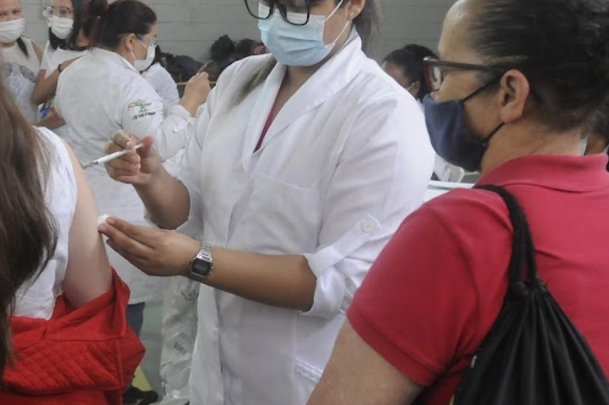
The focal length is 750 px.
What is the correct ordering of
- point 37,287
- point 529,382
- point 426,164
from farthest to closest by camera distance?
point 426,164 > point 37,287 > point 529,382

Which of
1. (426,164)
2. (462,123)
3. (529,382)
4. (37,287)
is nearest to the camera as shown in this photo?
(529,382)

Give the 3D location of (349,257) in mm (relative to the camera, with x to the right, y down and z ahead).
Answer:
(79, 96, 1352)

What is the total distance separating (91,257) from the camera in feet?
4.04

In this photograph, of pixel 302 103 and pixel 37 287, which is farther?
pixel 302 103

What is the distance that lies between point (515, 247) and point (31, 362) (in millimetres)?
725

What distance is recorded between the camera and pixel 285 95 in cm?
157

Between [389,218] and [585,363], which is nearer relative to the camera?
[585,363]

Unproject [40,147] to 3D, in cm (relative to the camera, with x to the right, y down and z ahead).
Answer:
(-39, -8, 110)

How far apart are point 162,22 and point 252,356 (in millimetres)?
6342

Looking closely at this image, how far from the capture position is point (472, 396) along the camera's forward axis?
0.81 m

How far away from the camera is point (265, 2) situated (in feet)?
4.90

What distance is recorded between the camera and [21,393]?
113cm

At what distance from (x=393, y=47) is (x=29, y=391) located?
24.7 feet

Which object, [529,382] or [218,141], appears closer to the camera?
[529,382]

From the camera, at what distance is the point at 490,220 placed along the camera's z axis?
82 cm

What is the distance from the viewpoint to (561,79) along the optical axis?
897mm

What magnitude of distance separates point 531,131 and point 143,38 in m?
1.99

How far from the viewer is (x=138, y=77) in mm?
2528

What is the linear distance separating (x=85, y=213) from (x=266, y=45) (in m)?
0.56

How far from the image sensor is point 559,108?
91 centimetres

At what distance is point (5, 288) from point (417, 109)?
80cm

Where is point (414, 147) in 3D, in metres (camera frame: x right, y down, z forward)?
(0.20, -0.10, 1.38)
